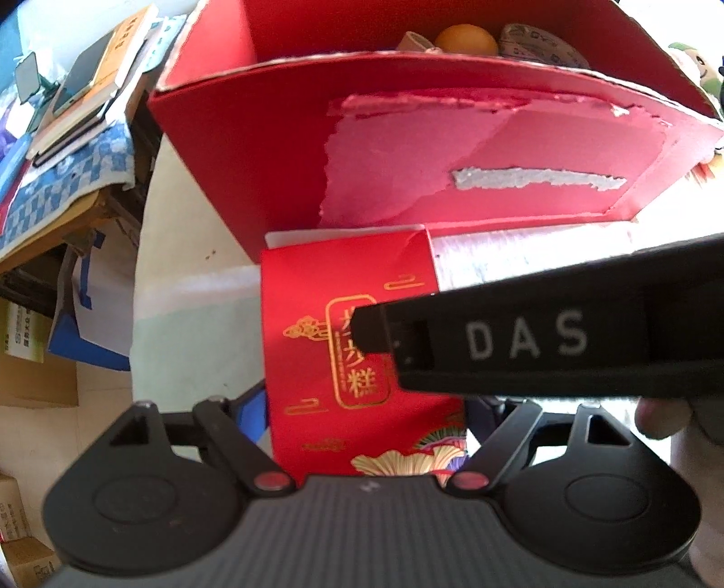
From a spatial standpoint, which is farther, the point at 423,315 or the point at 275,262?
the point at 275,262

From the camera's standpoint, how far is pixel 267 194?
13.2 centimetres

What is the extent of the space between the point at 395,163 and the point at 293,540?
0.127m

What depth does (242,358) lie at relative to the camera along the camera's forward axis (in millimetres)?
181

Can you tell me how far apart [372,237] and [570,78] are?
0.111m

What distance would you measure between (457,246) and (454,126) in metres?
0.101

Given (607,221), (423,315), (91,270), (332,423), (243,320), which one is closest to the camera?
(423,315)

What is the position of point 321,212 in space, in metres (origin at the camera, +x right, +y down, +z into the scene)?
(-0.025, -0.042, 0.153)

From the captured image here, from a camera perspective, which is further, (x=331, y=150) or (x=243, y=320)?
(x=243, y=320)

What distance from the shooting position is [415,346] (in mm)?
64

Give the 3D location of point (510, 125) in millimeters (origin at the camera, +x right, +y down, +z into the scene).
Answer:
(53, -68, 110)

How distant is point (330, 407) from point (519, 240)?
158 mm

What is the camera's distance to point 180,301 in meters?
0.191

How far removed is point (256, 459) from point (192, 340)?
14.5 centimetres

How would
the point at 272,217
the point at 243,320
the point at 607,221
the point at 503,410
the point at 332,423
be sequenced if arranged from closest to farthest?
1. the point at 503,410
2. the point at 332,423
3. the point at 272,217
4. the point at 243,320
5. the point at 607,221

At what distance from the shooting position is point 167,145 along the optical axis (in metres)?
0.236

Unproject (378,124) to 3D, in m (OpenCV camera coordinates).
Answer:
(0.002, -0.060, 0.104)

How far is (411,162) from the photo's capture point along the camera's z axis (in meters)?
0.127

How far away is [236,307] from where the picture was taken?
0.624 feet

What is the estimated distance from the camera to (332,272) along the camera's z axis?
0.148 meters

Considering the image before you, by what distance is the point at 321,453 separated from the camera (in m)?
0.124

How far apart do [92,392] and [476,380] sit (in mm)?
1391

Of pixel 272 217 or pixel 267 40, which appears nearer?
pixel 272 217
